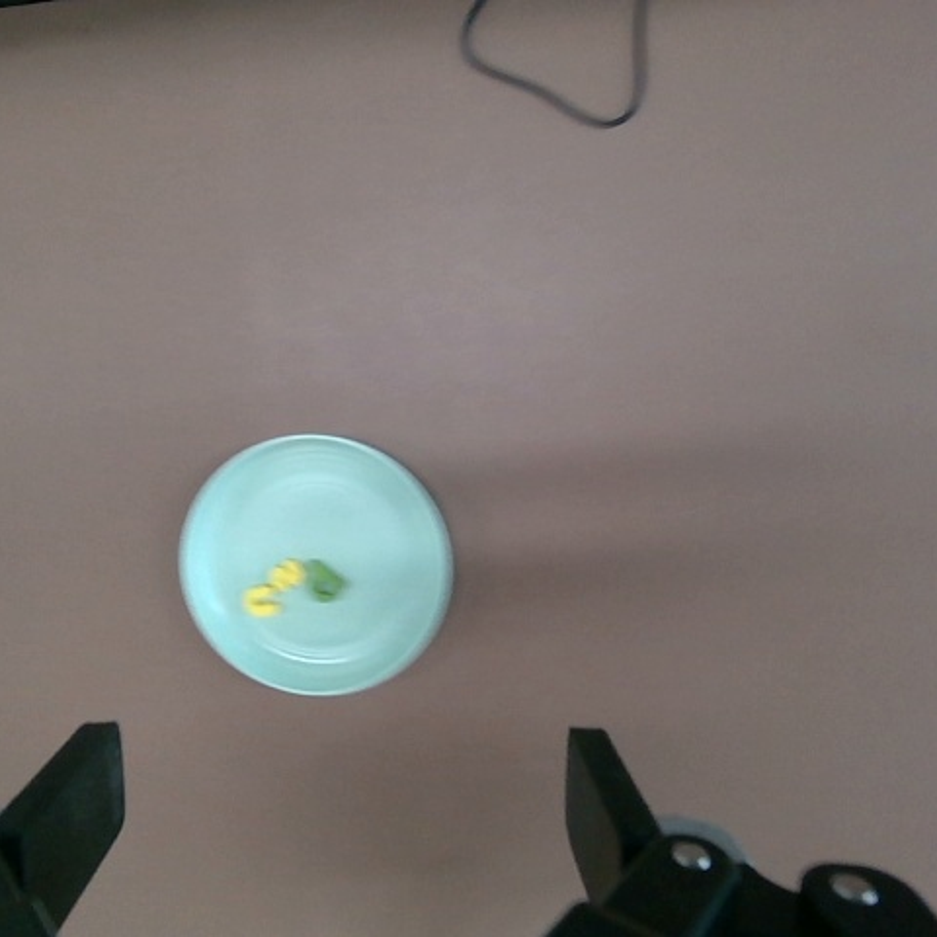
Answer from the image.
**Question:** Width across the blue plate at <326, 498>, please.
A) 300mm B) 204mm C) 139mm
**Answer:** B

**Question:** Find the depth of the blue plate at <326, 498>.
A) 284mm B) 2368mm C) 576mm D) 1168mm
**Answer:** C

